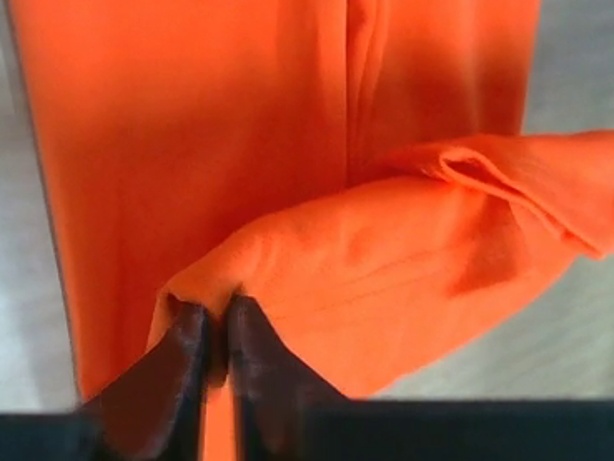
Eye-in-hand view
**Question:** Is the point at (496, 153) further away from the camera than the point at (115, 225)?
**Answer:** Yep

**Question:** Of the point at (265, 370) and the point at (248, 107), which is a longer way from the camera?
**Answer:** Looks like the point at (248, 107).

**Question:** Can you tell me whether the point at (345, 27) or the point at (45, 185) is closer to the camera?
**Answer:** The point at (45, 185).

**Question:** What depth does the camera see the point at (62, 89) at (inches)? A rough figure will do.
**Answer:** Depth: 7 in.

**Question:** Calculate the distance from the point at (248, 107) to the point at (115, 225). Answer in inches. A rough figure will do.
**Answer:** Somewhere around 2 in.

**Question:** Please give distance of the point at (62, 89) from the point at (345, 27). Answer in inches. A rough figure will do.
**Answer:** Roughly 4 in in a straight line.

